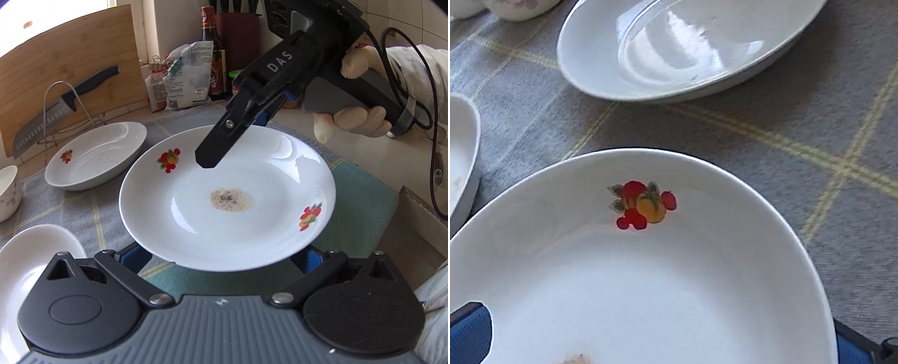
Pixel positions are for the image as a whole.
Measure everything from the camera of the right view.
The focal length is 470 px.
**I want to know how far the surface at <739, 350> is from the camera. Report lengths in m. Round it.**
0.13 meters.

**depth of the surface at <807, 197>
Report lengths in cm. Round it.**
21 centimeters.

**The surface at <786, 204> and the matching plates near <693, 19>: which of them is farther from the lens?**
The matching plates near <693, 19>.

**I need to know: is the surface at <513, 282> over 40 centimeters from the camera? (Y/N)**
N.

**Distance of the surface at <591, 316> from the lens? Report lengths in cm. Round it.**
17 centimeters.

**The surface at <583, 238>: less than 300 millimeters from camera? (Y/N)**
Y.

